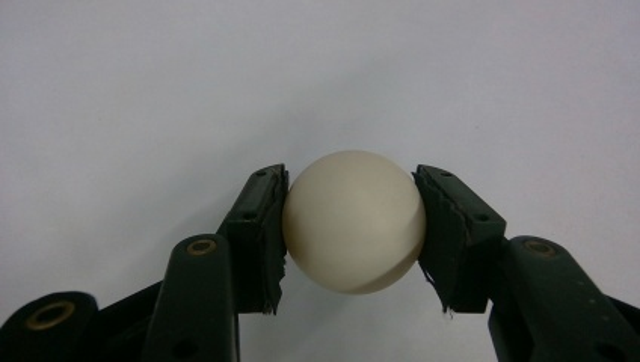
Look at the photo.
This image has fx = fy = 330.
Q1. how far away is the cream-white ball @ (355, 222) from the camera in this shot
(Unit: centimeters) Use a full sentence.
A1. The depth of the cream-white ball @ (355, 222) is 7.5 centimeters.

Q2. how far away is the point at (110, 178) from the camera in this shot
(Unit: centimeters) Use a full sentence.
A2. The point at (110, 178) is at a depth of 16.2 centimeters.

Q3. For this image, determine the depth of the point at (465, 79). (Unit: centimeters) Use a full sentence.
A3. In camera coordinates, the point at (465, 79) has a depth of 17.6 centimeters.

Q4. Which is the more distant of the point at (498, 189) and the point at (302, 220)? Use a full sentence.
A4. Measured from the camera, the farther of the point at (498, 189) and the point at (302, 220) is the point at (498, 189).

